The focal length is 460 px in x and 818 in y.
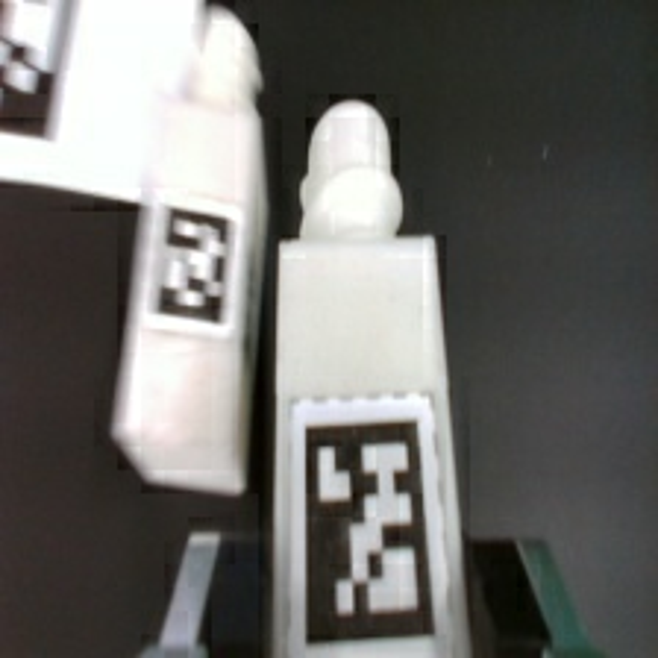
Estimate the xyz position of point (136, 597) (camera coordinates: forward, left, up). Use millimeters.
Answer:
(144, 61, -48)

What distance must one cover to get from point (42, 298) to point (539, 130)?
0.192 meters

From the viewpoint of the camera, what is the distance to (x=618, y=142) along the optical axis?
194mm

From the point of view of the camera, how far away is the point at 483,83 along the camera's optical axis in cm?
19.5

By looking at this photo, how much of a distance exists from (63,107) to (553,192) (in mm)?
192

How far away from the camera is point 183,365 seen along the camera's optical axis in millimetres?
130

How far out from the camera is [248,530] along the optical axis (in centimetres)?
15.1

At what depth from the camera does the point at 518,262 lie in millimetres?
179

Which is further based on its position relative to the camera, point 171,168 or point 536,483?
point 536,483

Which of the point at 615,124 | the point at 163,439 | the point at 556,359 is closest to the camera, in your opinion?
the point at 163,439

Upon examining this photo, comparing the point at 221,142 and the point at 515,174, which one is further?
the point at 515,174

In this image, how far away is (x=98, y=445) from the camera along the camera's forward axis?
15.2 centimetres

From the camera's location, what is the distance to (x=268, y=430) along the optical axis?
0.158m

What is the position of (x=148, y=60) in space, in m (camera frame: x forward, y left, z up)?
(0.185, 0.074, 0.059)

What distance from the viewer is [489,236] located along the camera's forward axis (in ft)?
0.592

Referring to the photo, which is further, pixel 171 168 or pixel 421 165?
pixel 421 165

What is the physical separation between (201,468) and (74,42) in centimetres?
11.6

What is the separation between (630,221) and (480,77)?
68 mm

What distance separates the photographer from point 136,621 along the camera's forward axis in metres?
0.143

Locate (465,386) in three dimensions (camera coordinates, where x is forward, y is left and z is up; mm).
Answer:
(167, -48, -13)

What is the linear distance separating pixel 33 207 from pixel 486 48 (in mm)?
182

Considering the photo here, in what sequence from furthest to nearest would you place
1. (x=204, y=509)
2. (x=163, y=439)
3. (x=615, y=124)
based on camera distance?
(x=615, y=124), (x=204, y=509), (x=163, y=439)

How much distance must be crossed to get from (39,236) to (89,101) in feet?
0.115
